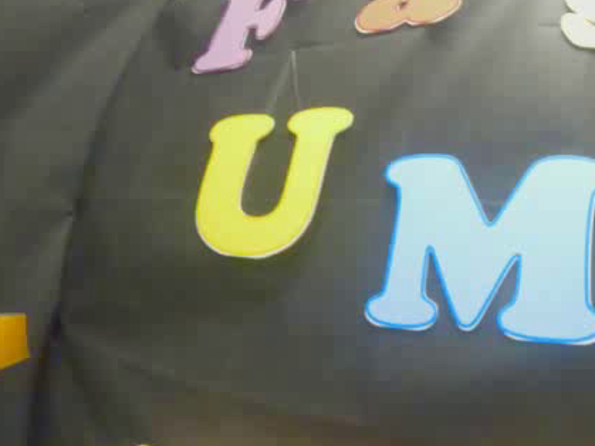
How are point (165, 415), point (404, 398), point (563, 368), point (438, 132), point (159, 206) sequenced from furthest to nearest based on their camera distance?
point (159, 206) > point (165, 415) > point (438, 132) > point (404, 398) > point (563, 368)

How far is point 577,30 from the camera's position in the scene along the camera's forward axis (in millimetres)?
649

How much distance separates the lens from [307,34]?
36.41 inches

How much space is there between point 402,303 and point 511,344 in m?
0.169

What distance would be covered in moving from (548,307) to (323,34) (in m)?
0.754

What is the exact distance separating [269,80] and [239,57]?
0.491ft

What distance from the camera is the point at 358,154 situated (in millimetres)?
752

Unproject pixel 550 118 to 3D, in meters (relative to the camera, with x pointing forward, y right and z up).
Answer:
(0.613, 0.372, 0.196)

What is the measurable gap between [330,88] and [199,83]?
1.212 feet

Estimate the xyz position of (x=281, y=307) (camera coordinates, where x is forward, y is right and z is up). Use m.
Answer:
(0.728, -0.029, -0.148)

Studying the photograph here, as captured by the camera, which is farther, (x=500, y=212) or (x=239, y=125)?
(x=239, y=125)

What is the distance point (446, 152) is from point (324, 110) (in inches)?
10.10

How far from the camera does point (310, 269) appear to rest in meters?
0.723

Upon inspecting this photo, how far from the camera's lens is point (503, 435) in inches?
20.27

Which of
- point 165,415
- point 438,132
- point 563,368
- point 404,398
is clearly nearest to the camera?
point 563,368

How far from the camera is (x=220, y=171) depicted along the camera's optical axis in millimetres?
877

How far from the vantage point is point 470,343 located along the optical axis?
22.34 inches

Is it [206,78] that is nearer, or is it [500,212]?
[500,212]

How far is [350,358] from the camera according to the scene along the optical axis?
25.53 inches

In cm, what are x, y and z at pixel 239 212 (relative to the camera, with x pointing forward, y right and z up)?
(82.5, -10.7, 2.3)

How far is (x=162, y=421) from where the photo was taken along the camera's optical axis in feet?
2.614

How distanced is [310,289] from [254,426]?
10.97 inches

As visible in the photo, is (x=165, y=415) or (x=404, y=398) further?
(x=165, y=415)
